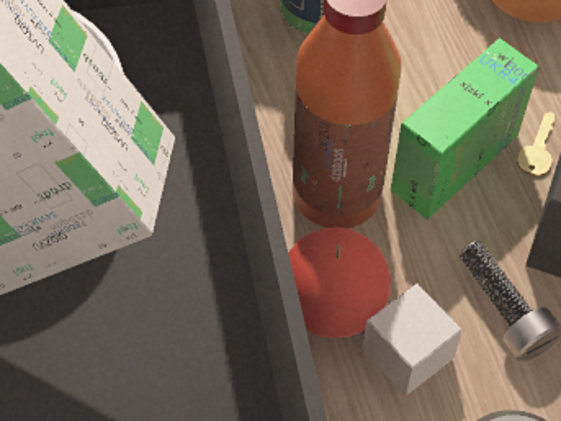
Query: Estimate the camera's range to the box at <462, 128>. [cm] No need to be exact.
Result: 66 centimetres
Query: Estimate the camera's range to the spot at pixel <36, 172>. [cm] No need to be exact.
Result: 52 centimetres
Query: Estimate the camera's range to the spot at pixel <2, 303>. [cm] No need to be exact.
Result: 67 centimetres
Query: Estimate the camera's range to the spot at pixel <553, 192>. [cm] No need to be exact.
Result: 63 centimetres
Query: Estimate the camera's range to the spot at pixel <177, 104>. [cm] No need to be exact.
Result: 75 centimetres
